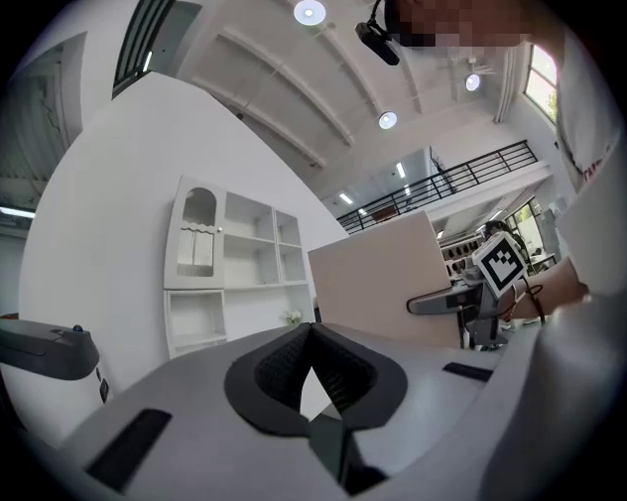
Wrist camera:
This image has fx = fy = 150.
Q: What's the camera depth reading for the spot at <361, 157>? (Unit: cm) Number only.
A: 521.2
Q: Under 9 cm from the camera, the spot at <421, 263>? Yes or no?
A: no
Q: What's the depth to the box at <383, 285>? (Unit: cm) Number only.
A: 23.4
